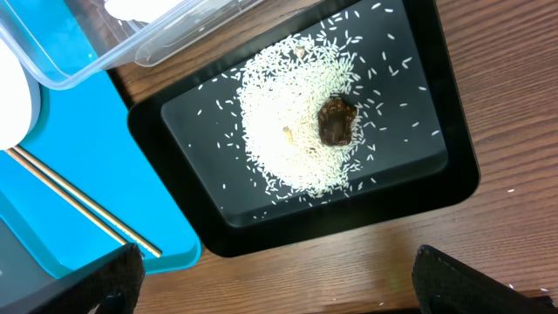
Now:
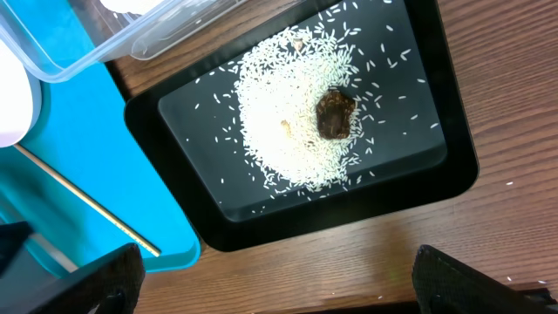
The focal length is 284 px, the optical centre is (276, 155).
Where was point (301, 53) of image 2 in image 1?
[303, 61]
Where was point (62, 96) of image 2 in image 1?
[62, 100]
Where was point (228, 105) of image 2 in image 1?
[231, 112]
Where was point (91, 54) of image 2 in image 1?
[96, 62]
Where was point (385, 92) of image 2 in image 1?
[387, 100]
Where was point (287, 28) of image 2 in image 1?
[289, 36]
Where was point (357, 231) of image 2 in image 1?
[358, 237]
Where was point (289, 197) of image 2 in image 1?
[291, 203]
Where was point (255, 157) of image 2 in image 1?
[256, 163]
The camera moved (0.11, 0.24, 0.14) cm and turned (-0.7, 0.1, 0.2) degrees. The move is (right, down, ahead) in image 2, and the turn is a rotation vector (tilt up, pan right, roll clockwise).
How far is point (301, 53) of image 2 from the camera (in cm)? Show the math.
Same point in image 1: (303, 61)
Lens distortion: small
Corrected for the turn = (303, 61) rotated by (0.7, -0.1, -0.2) degrees = (302, 57)
Parallax in y = 57 - 53 = 4 px, too small to triangulate
Depth ≈ 24.3 cm
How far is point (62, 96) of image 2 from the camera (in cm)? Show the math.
Same point in image 1: (62, 100)
Lens distortion: small
Corrected for the turn = (62, 100) rotated by (0.7, -0.1, -0.2) degrees = (61, 97)
Parallax in x = 61 - 62 = -1 px, too small to triangulate
Depth ≈ 31.7 cm
